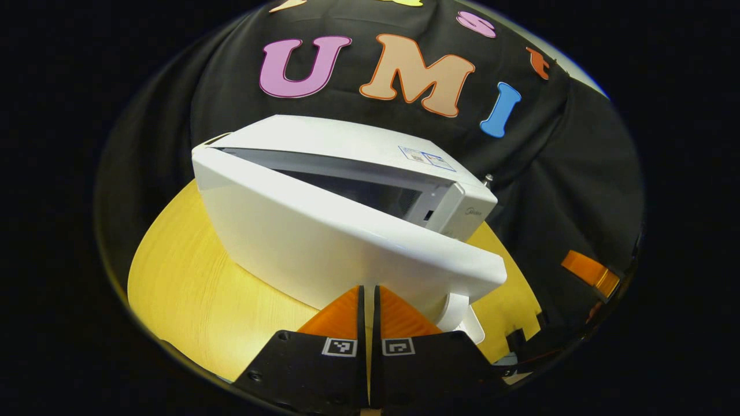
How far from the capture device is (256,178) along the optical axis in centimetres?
11.7

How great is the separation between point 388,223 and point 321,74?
0.594 metres

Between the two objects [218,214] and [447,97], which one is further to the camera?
[447,97]

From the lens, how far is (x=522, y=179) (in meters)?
0.668

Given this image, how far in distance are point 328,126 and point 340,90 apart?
0.994ft

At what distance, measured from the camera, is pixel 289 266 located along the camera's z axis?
0.170m

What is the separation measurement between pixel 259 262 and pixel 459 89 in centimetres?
73.8

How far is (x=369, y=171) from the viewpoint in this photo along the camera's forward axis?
7.88 inches

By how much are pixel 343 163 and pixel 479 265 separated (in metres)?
0.168

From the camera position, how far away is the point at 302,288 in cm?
20.3

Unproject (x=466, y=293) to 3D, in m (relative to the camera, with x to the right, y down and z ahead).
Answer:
(0.078, 0.075, 0.120)

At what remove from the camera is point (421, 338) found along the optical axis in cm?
6.5

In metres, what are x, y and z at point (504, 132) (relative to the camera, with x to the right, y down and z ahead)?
(0.547, -0.360, 0.532)

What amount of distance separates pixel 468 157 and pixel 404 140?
17.52 inches

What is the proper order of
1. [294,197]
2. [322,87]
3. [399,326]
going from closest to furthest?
[399,326] < [294,197] < [322,87]

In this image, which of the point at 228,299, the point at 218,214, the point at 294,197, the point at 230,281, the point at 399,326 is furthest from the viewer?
the point at 230,281

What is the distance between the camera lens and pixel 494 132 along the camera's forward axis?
0.537 m

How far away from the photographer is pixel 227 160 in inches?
4.94

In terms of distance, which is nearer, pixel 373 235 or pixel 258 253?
pixel 373 235

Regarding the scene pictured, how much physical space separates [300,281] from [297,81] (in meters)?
0.632

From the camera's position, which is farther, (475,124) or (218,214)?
(475,124)

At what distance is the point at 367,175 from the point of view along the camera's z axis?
20.4cm

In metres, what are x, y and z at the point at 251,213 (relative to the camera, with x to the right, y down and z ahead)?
(-0.099, 0.002, 0.132)
